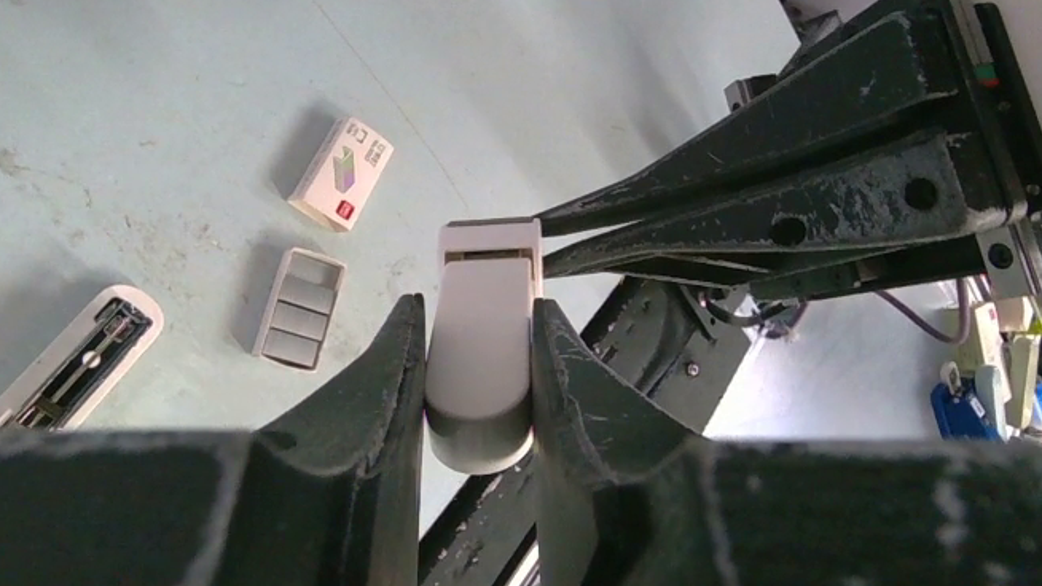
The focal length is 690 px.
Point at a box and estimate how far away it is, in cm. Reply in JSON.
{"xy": [351, 161], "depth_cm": 35.2}
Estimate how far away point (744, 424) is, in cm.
53.9
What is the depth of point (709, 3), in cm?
59.2
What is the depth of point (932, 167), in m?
0.15
